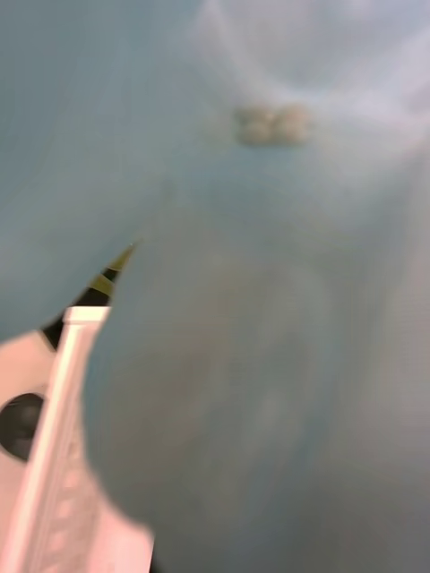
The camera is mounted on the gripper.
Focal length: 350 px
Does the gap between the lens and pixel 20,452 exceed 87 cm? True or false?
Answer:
False.
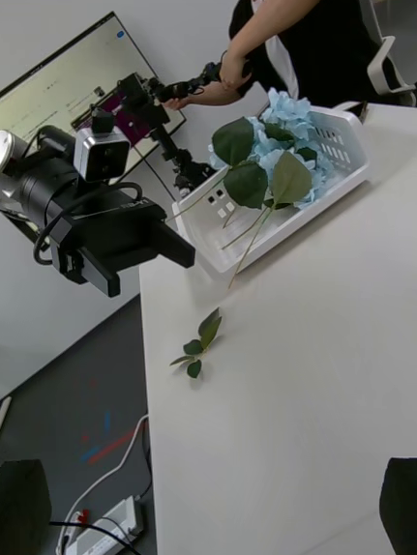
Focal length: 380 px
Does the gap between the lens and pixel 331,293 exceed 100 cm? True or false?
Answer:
False.
